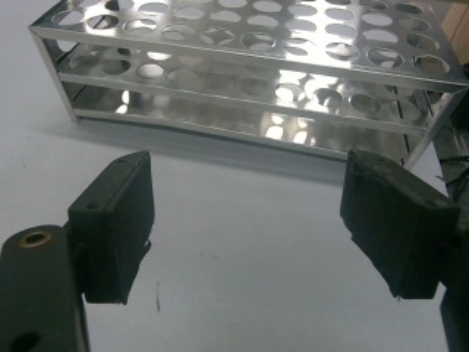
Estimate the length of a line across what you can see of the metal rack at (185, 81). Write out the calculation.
Actual size ≈ 24.2 cm
Edges: (41, 53), (464, 89)
Apparent size = √((464 − 41)² + (89 − 53)²) = 425 px
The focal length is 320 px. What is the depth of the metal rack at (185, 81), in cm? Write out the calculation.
Depth = focal length × actual size / apparent size = 320 × 24.2 / 425 = 18.2 cm
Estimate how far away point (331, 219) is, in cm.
19.2
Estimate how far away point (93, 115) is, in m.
0.230
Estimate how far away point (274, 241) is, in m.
0.181
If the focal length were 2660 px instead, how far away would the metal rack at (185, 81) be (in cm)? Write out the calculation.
Depth = focal length × actual size / apparent size = 2660 × 24.2 / 425 = 151.5 cm
